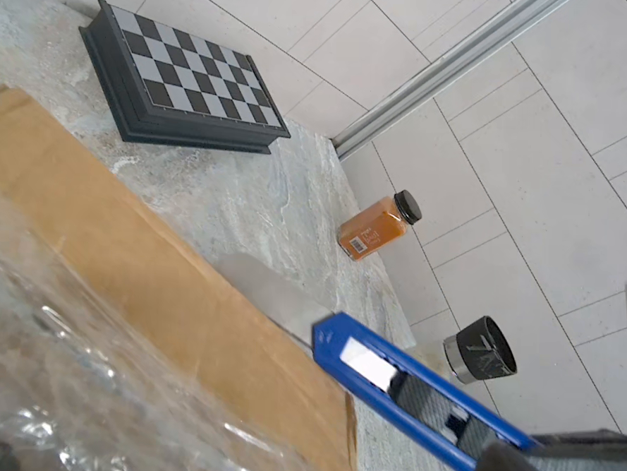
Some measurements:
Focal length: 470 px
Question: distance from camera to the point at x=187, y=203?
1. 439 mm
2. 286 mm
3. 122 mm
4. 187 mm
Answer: 1

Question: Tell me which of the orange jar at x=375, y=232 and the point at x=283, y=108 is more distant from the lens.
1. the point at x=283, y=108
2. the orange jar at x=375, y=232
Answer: 1

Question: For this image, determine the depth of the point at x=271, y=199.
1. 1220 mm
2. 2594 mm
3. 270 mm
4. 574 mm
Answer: 4

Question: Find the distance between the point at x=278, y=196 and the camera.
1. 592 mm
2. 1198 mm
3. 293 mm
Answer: 1

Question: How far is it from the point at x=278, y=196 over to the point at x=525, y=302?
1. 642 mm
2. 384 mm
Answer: 2

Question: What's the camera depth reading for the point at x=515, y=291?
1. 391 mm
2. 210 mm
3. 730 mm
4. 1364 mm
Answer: 3

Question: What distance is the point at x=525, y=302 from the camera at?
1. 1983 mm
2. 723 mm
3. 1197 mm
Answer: 2

